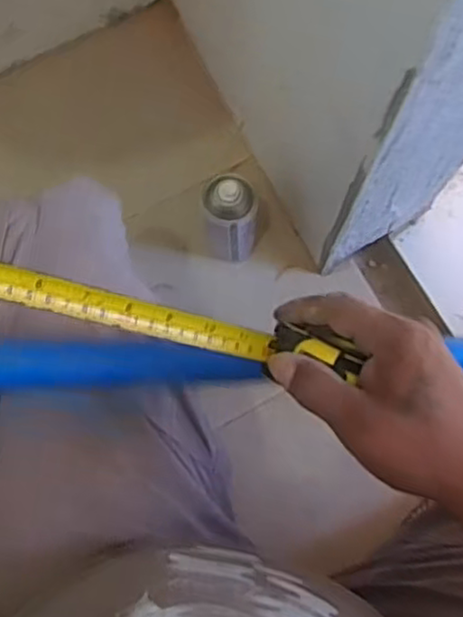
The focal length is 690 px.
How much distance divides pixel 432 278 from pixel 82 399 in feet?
1.776

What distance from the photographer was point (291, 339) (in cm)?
42.1

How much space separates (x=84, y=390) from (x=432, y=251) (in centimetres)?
55.4

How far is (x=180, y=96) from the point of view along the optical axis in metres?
0.917

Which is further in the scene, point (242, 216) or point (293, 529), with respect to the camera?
point (293, 529)

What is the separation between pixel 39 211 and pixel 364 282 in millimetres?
520

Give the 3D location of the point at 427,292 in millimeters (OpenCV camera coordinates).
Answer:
(247, -22, 879)

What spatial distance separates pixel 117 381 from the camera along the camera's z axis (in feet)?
1.667

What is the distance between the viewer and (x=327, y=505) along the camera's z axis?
2.787 ft

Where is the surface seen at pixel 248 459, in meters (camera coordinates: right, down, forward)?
(0.022, 0.189, 0.918)

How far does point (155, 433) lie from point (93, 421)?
46mm

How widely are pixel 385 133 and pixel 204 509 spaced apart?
310 millimetres

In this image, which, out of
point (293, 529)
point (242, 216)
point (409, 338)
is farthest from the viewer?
point (293, 529)

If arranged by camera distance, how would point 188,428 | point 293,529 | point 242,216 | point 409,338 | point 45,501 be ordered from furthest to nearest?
1. point 293,529
2. point 242,216
3. point 188,428
4. point 45,501
5. point 409,338

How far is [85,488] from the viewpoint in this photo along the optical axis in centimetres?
49.0

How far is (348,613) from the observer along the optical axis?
1.278 feet

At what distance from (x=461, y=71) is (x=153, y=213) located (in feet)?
1.780

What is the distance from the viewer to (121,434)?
1.646 feet

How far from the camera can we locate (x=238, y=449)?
92.3cm

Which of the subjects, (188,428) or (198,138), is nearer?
(188,428)

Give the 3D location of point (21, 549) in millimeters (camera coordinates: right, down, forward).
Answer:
(-135, 152, 467)

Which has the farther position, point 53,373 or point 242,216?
point 242,216

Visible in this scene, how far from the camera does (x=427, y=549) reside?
53.4 centimetres
